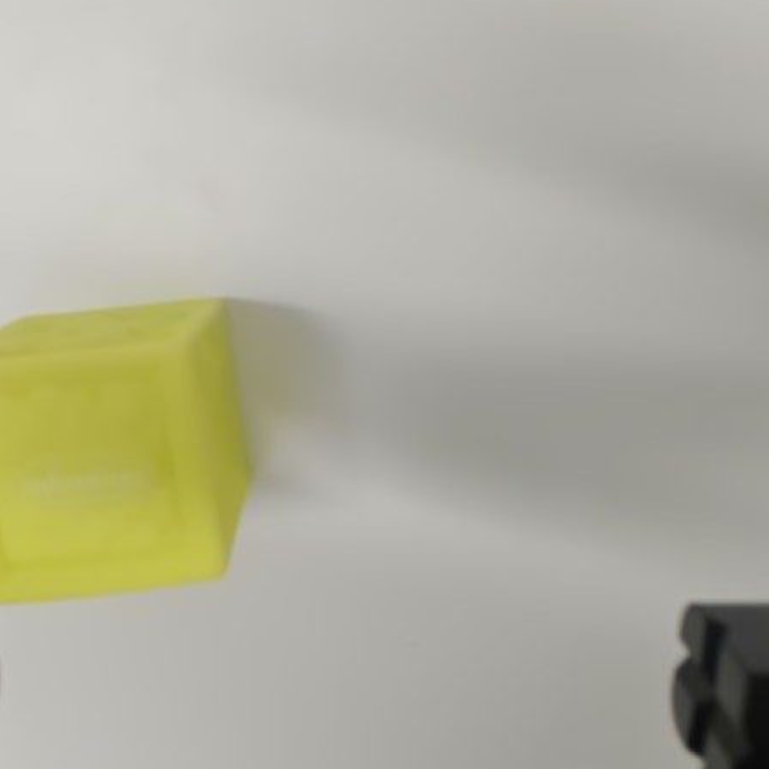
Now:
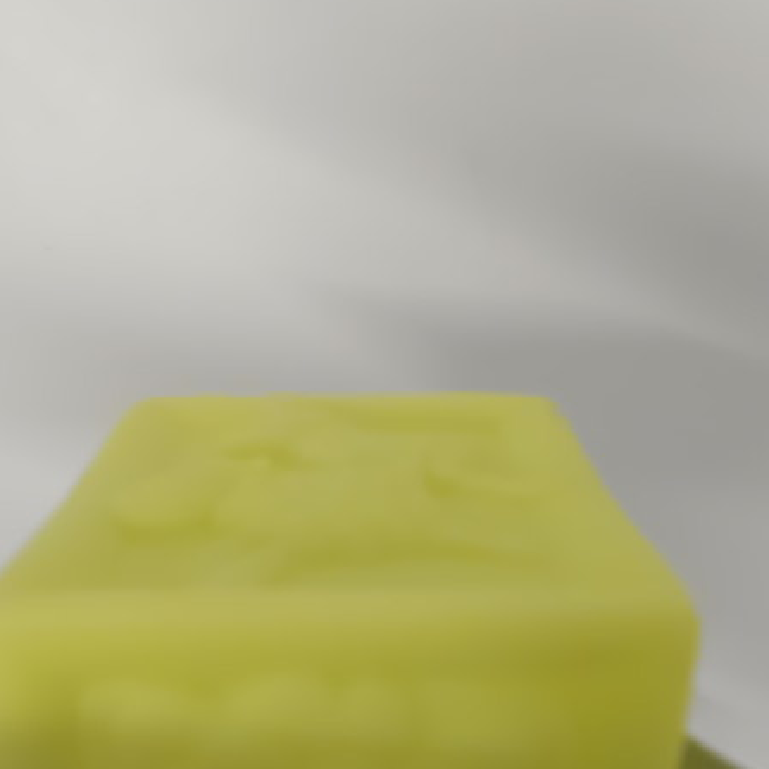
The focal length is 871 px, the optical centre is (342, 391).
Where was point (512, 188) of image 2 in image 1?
[246, 207]
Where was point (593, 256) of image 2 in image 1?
[327, 257]
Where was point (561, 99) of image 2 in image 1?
[272, 126]
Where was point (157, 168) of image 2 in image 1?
out of view
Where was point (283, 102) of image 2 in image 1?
[36, 155]
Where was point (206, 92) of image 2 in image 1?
out of view
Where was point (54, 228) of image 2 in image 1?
out of view
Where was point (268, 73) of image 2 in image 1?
[18, 131]
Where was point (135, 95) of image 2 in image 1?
out of view
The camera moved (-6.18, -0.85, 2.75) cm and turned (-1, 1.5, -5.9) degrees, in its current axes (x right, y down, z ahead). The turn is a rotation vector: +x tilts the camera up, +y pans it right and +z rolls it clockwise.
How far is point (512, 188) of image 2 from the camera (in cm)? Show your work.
Same point in image 1: (246, 207)
Lens distortion: small
With the camera's turn undone = (246, 207) rotated by (1, -1.5, 5.9) degrees = (243, 180)
Shift in x = 243 - 512 = -269 px
Pixels from centre = 243 - 342 = -99 px
Depth = (focal length * move right - pixels from centre * move ahead) / shift = (871 * (-6.18) - (-99) * 2.75) / (-269) = (-5382.78 - (-272.25)) / (-269) = -5110.53 / (-269) = 19.0 cm
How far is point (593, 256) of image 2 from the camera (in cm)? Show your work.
Same point in image 1: (327, 257)
Lens distortion: small
With the camera's turn undone = (327, 257) rotated by (1, -1.5, 5.9) degrees = (319, 239)
Shift in x = 319 - 593 = -274 px
Pixels from centre = 319 - 342 = -23 px
Depth = (focal length * move right - pixels from centre * move ahead) / shift = (871 * (-6.18) - (-23) * 2.75) / (-274) = (-5382.78 - (-63.25)) / (-274) = -5319.53 / (-274) = 19.4 cm
